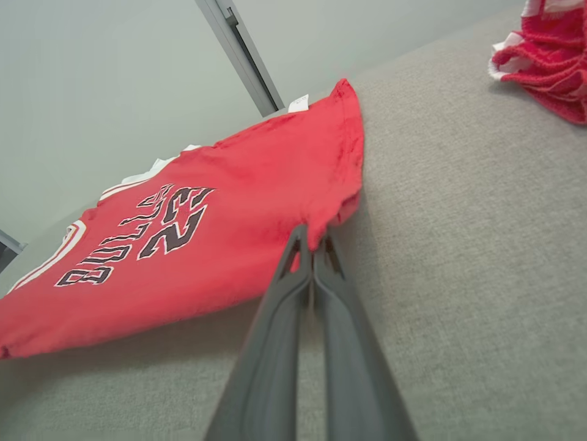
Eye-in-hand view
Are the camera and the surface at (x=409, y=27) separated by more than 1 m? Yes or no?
no

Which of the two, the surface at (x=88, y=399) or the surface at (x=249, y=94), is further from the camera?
the surface at (x=249, y=94)

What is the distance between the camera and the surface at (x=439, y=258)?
0.159 m

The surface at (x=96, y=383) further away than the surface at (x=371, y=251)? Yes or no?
yes

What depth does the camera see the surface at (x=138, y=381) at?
0.200 m

